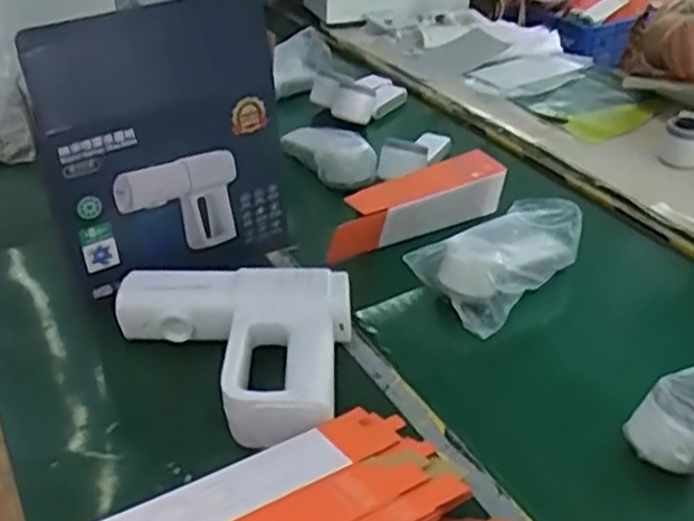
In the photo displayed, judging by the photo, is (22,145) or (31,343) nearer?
(31,343)

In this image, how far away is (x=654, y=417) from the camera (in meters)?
0.587

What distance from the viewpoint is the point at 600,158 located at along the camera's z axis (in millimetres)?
1087

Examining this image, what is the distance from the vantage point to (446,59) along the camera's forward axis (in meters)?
1.360

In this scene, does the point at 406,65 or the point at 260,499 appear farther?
the point at 406,65

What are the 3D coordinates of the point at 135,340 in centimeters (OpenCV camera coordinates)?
(-19.8, 7.5, 71.7)

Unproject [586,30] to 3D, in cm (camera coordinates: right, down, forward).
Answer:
(82.6, -79.3, 266.2)

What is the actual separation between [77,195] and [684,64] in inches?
34.34

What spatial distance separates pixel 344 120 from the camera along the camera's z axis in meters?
1.167

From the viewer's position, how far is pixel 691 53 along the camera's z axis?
1109mm

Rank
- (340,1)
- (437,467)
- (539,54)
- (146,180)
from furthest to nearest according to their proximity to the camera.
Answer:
(340,1), (539,54), (146,180), (437,467)

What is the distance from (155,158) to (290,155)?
36.4cm

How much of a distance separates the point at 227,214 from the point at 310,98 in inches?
17.46

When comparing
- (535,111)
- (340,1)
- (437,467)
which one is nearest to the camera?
(437,467)

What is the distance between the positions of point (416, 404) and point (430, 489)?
6.61 inches

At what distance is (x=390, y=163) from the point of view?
3.211 feet

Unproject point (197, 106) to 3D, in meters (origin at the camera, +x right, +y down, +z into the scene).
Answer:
(-0.141, -0.144, 0.726)

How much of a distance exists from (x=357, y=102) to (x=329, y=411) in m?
0.644

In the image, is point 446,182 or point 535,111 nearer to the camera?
point 446,182

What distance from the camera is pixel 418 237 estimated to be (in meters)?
0.897

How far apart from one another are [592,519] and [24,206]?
31.52 inches

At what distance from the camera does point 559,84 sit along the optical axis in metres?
1.304

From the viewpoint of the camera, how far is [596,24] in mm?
2688
